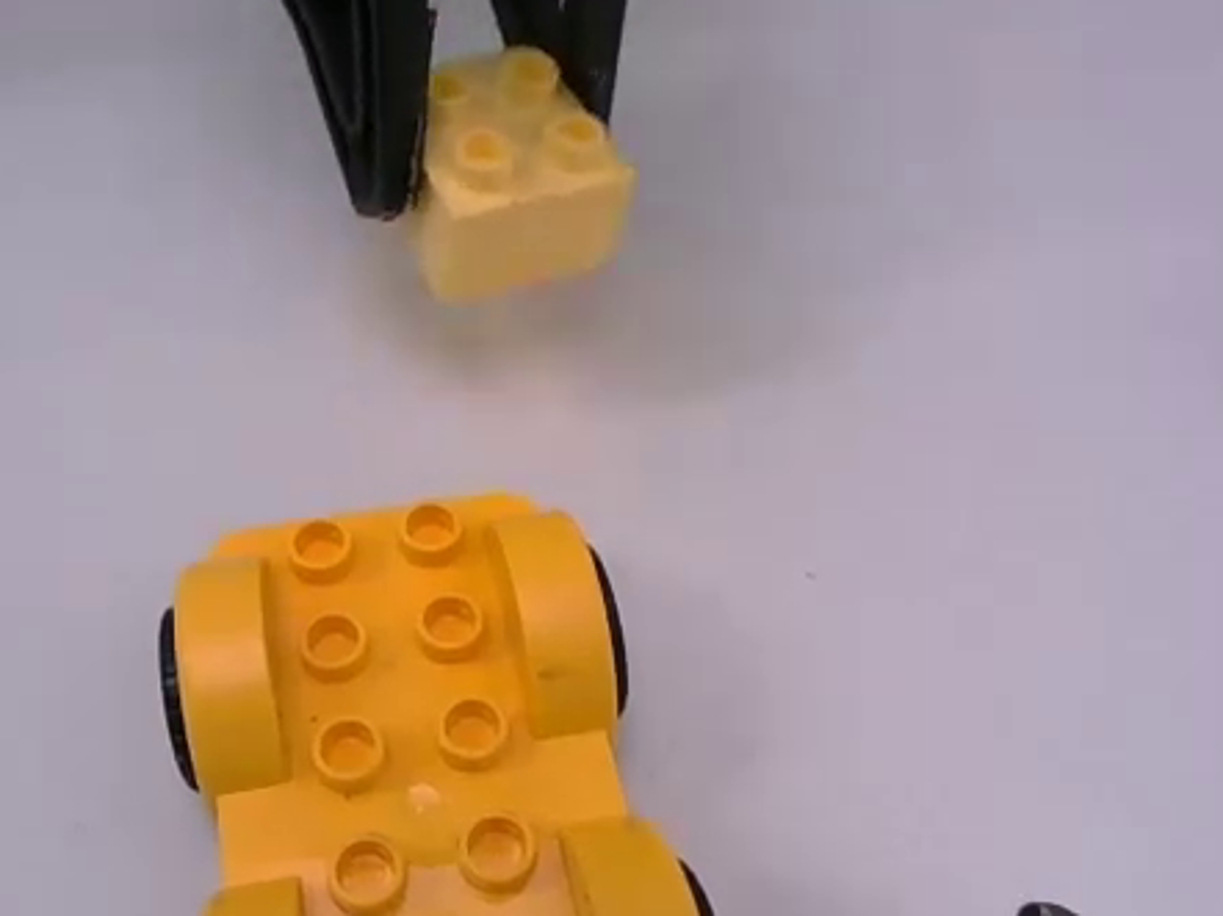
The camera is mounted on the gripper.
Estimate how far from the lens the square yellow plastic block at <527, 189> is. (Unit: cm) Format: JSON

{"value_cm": 16.9}

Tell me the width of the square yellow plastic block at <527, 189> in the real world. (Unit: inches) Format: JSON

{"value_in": 1.2}

